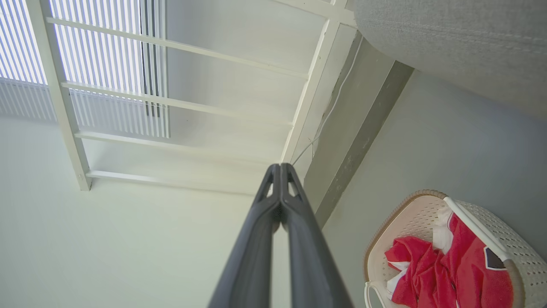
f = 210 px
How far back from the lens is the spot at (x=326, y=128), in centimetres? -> 96.8 centimetres
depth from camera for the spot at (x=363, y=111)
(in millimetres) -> 704 millimetres
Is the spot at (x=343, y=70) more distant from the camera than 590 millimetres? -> yes
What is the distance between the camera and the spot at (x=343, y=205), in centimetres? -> 85.2 centimetres
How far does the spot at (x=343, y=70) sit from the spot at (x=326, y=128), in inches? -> 10.3 inches
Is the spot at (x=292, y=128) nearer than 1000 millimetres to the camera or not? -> yes
